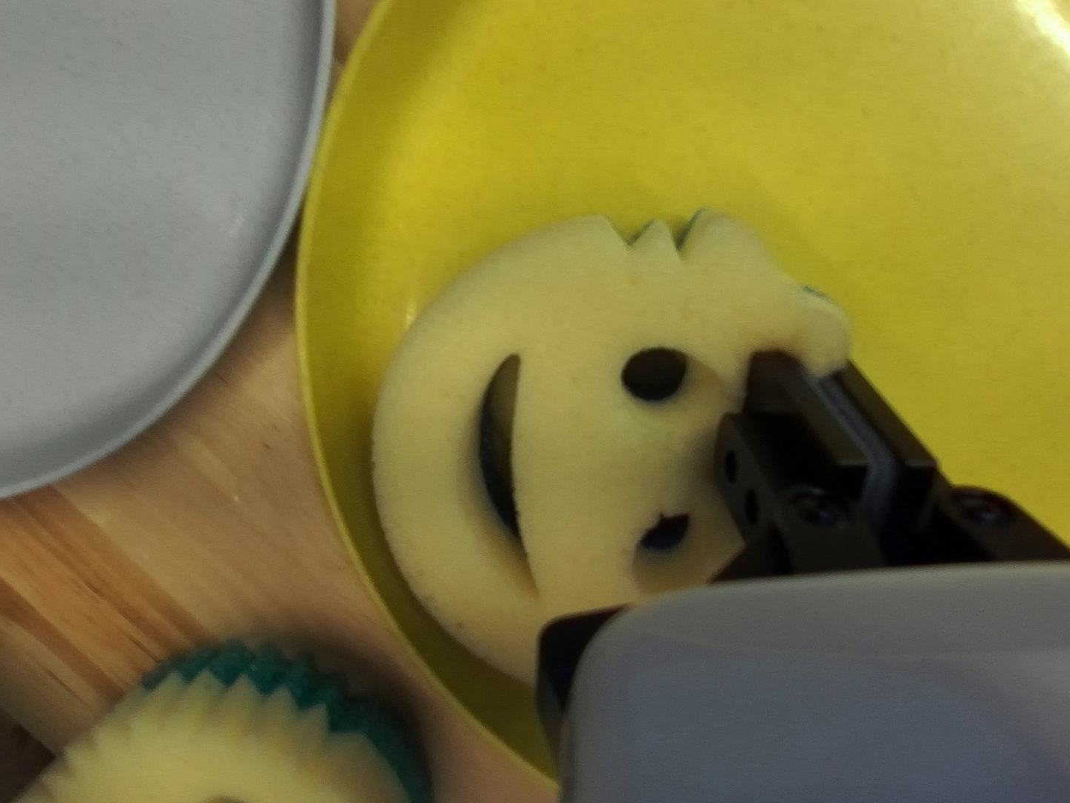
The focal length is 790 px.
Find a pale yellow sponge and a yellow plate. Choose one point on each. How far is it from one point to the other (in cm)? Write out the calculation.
Pale yellow sponge: at (578, 431), depth: about 16.2 cm
Yellow plate: at (601, 105), depth: about 18.1 cm
Gap across the image: about 7.5 cm
Depth gap = 18.1 - 16.2 = 1.9 cm
Distance = sqrt(gap across the image^2 + depth gap^2) = sqrt(7.5^2 + 1.9^2) = 7.7 cm
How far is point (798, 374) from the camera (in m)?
0.140
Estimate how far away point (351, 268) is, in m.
0.186
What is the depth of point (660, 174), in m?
0.183
